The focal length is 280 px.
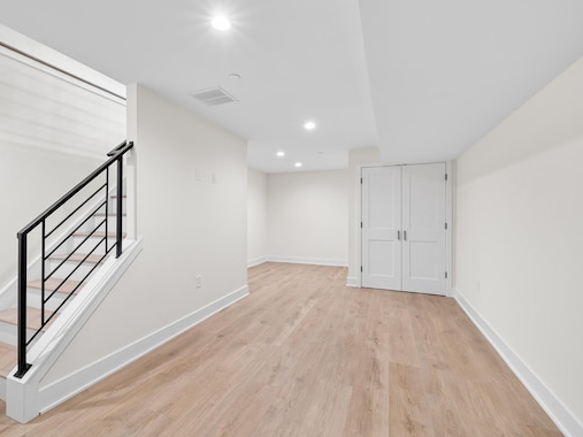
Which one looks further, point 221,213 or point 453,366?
point 221,213

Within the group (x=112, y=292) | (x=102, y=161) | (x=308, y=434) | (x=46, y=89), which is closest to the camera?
(x=308, y=434)

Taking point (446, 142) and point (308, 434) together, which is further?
point (446, 142)

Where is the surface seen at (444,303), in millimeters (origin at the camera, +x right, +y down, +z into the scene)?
(2142, 1192, 4160)

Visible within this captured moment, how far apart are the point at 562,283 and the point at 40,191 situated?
4.09 m

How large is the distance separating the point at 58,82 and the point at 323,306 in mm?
4036

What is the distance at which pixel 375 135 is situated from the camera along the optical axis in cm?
412

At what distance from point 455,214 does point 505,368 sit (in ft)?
8.18

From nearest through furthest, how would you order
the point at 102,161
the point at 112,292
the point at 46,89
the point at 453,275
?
1. the point at 112,292
2. the point at 46,89
3. the point at 102,161
4. the point at 453,275

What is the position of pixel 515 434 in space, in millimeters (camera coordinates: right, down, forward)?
(1239, 1201, 1684)

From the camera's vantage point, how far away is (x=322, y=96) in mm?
2708

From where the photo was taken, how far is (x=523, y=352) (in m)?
2.25

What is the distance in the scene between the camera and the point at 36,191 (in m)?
2.42

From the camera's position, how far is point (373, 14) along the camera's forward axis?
1206mm

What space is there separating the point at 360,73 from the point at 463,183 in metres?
2.56

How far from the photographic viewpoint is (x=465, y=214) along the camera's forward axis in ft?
12.9

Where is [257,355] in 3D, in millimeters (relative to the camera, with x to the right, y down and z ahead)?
(-319, 1212, 2464)

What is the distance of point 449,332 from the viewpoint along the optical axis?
309 cm

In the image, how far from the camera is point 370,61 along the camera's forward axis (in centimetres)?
161

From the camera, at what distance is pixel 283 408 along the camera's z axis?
1.80 m

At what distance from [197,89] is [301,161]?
366 cm

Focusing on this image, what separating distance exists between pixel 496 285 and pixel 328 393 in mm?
1980

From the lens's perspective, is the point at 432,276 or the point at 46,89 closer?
the point at 46,89
